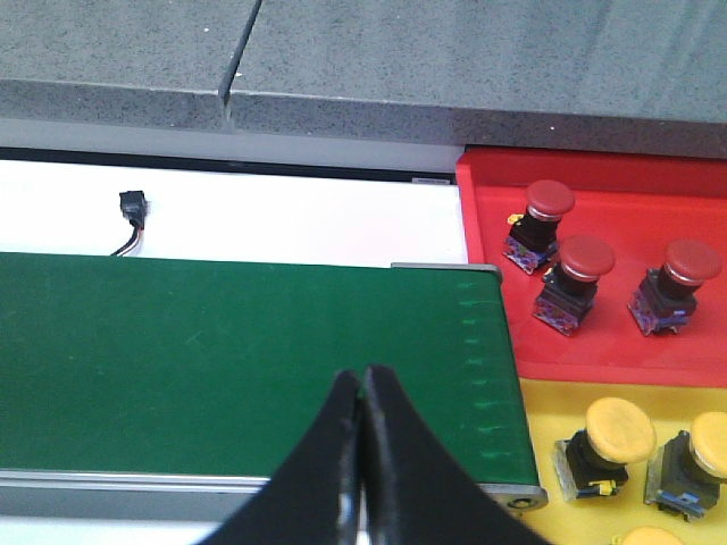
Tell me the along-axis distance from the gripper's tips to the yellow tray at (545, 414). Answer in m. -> 0.233 m
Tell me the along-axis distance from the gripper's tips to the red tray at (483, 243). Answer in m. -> 0.379 m
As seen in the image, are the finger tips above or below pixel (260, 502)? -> above
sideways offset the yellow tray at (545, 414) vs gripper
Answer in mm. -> right 125 mm
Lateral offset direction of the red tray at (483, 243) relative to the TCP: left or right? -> right
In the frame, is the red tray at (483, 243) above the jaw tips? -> yes
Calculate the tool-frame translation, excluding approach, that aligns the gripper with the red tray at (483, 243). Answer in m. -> right 0.105 m / down 0.092 m
